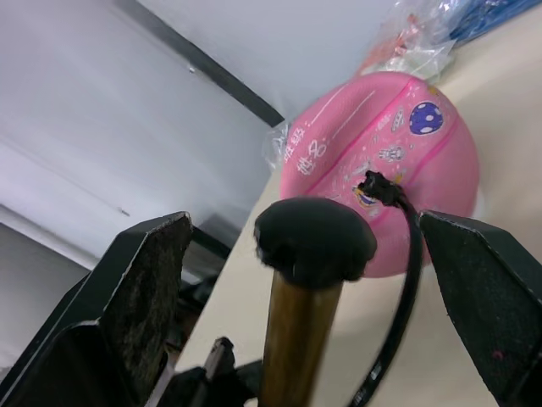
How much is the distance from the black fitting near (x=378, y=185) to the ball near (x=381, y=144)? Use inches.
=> ~1.4 inches
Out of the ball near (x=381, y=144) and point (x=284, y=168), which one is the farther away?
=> point (x=284, y=168)
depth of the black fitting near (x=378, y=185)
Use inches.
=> ~8.5 inches
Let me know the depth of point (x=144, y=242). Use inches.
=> ~2.8 inches
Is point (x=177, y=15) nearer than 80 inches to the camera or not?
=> yes
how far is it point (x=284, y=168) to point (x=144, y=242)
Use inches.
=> ~8.6 inches
